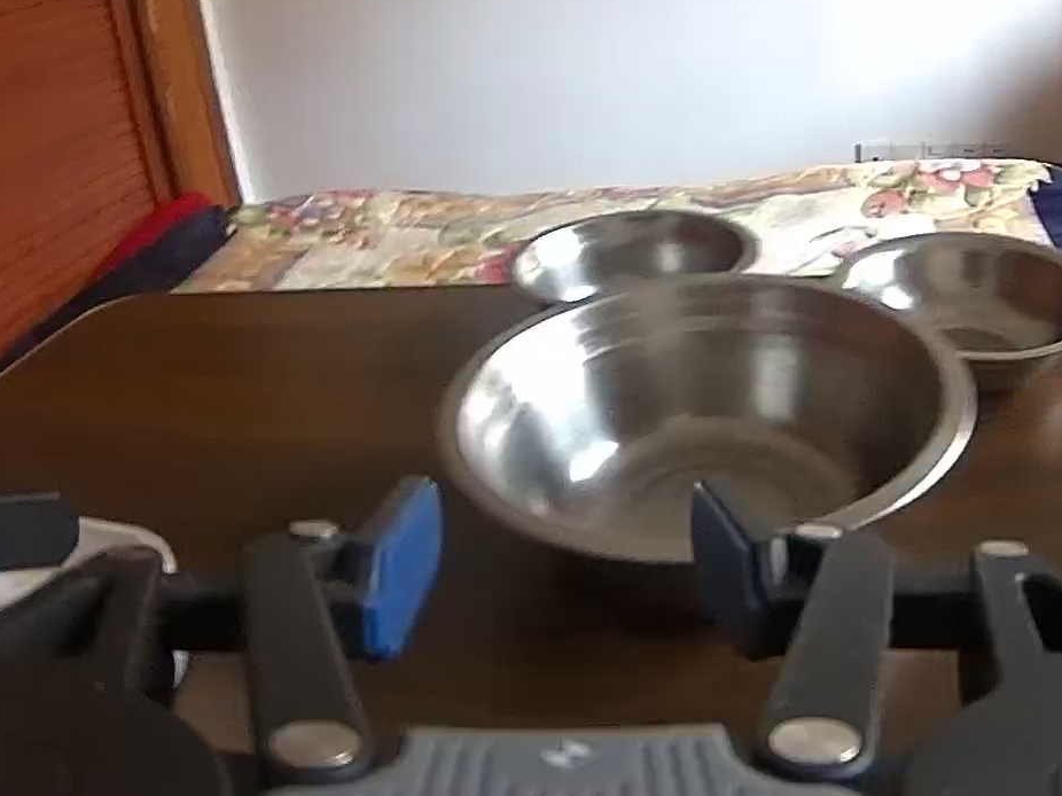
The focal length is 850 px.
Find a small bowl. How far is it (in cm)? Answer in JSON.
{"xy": [635, 256], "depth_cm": 44.4}
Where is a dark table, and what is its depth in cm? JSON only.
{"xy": [223, 393], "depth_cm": 41.5}
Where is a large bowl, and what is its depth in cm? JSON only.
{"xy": [710, 422], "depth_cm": 32.2}
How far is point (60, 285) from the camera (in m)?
1.076
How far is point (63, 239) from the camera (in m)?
1.089
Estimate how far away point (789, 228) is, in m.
1.194
